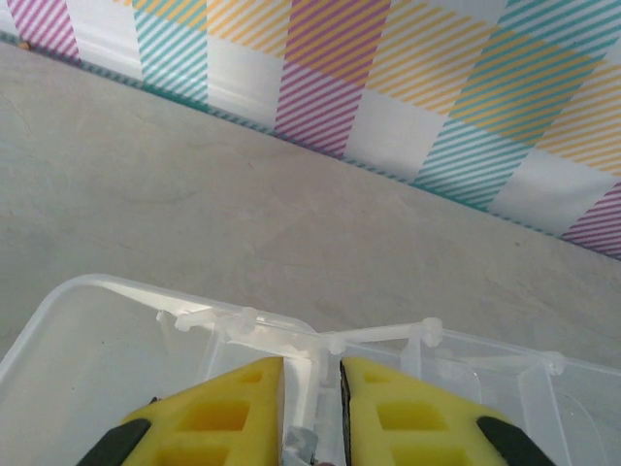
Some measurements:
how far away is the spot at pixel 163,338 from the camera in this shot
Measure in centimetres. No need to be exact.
27 cm or so.
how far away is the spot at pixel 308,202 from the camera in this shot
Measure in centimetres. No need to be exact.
38 cm or so.
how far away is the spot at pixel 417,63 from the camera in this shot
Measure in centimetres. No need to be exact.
35 cm or so.
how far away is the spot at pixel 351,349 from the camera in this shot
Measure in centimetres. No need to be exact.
19 cm or so.
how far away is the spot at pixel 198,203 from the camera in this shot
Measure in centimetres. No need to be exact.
35 cm or so.
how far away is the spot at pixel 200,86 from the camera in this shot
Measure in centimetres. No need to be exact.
44 cm or so.
